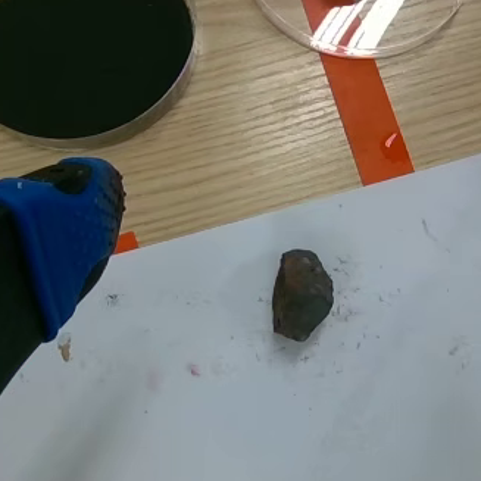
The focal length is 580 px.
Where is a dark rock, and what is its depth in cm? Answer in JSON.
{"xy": [303, 294], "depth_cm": 18.0}
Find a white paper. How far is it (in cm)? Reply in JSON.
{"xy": [472, 387], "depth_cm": 19.4}
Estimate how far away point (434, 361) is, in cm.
19.6
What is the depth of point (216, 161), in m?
0.21
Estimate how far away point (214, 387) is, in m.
0.19
